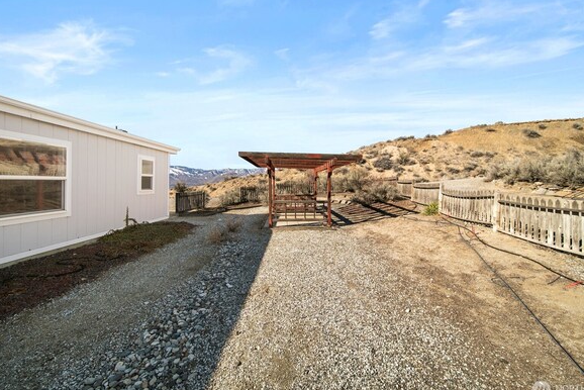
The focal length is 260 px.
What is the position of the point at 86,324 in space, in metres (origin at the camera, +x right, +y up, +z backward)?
(-2.83, -1.79, -3.79)

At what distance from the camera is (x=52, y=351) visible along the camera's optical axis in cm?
324

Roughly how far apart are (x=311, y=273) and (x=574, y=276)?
15.8 ft

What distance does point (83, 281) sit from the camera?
5.26m

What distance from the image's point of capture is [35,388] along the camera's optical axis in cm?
270

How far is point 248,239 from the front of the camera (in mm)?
8583

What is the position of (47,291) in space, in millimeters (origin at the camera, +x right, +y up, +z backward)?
(-4197, -1662, -4748)

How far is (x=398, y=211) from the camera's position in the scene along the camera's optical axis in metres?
12.5

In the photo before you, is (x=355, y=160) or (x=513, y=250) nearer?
(x=513, y=250)

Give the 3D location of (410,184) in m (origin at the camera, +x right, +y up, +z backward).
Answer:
(7.29, 0.65, -15.81)

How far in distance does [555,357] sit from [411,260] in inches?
138

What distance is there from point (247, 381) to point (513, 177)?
13.3 metres

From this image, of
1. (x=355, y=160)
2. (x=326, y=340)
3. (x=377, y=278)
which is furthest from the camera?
(x=355, y=160)

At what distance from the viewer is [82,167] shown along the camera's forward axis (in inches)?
300

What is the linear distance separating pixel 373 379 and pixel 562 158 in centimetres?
1328

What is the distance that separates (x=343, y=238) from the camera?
859cm

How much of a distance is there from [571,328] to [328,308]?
311cm

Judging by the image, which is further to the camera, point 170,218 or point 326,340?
point 170,218

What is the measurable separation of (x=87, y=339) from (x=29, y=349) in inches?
22.1

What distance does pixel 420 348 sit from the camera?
10.2 ft

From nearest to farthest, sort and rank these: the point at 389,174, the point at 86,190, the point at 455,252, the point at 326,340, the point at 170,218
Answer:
the point at 326,340 → the point at 455,252 → the point at 86,190 → the point at 170,218 → the point at 389,174

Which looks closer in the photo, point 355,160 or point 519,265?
point 519,265

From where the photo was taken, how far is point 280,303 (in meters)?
4.32
